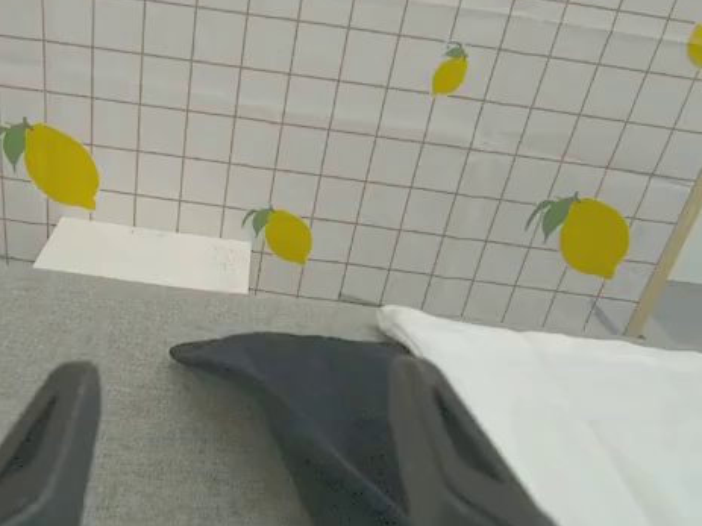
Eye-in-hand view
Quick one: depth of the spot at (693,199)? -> 871 millimeters
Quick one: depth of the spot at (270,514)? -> 207 millimeters
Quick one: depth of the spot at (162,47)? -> 741 millimeters
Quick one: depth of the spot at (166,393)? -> 250 millimeters
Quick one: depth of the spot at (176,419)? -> 238 millimeters
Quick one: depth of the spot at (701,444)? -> 286 millimeters
